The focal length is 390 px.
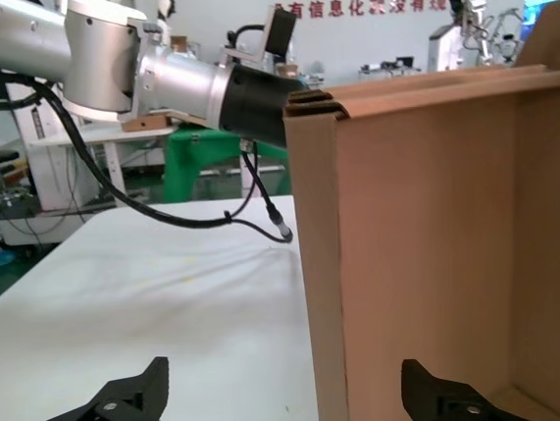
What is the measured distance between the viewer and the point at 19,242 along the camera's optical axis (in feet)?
9.084

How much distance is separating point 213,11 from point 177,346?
348.4 cm

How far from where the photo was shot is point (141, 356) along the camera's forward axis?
0.430 m

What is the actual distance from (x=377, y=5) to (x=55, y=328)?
3.658m

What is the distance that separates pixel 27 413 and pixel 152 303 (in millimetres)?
192

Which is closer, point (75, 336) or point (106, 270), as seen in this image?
point (75, 336)

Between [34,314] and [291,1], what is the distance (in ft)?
11.367

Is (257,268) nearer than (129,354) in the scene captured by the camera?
No

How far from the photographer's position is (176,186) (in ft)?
8.248

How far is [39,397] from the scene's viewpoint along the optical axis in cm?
37.9

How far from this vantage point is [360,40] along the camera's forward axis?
345.6 centimetres

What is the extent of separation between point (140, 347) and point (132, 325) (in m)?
0.050

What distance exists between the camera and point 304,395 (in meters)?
0.370

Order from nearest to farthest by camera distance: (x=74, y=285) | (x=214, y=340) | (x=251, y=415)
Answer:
(x=251, y=415) → (x=214, y=340) → (x=74, y=285)

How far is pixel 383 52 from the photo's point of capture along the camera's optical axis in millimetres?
3496

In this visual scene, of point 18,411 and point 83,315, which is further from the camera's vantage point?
point 83,315

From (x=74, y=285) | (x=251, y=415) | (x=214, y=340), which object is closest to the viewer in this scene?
(x=251, y=415)

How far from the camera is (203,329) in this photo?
0.471m

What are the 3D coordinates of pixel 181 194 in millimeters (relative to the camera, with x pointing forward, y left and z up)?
(2546, 651, 103)

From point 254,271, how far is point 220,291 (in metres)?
0.071

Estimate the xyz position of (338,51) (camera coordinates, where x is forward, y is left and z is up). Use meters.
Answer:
(3.480, -0.527, 1.426)

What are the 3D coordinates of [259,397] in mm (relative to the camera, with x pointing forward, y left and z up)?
(369, 20, -183)

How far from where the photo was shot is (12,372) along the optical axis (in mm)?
413
